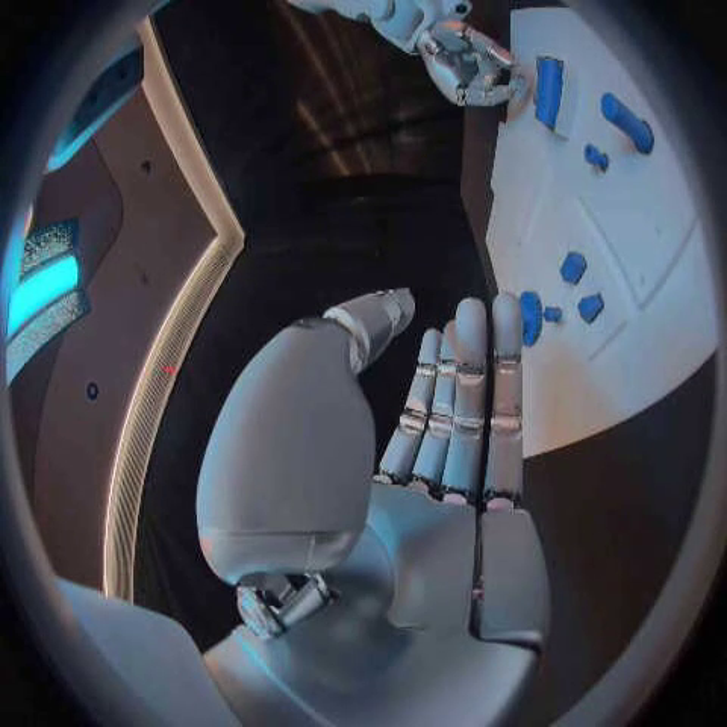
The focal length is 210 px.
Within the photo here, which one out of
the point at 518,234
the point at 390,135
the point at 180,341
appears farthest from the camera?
the point at 180,341

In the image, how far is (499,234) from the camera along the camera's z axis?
315mm

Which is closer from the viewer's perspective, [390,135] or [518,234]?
[518,234]

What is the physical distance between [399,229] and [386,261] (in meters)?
0.169

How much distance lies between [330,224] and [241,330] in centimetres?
67.9

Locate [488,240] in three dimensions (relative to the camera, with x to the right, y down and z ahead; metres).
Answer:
(0.269, -0.220, 0.373)

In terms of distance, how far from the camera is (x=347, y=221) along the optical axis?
996mm

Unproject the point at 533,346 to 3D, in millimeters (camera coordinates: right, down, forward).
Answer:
(230, -20, 226)

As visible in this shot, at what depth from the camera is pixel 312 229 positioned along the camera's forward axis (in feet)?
3.516

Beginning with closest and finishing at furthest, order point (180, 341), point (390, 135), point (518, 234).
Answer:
point (518, 234) < point (390, 135) < point (180, 341)

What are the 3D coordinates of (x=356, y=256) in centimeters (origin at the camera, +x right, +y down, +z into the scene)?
(-4.4, -39.7, 89.2)

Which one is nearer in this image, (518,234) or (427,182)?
(518,234)

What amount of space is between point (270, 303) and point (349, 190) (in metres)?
0.681

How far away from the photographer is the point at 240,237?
4.754 ft

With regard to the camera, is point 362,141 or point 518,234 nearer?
point 518,234

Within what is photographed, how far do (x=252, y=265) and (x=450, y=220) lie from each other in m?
1.202

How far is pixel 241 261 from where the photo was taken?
4.145 ft

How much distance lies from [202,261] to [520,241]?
6.217 ft

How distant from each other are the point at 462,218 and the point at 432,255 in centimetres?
24.2

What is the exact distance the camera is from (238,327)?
39.97 inches

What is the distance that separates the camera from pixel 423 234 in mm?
821

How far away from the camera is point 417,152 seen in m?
0.768

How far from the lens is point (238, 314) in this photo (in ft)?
3.460
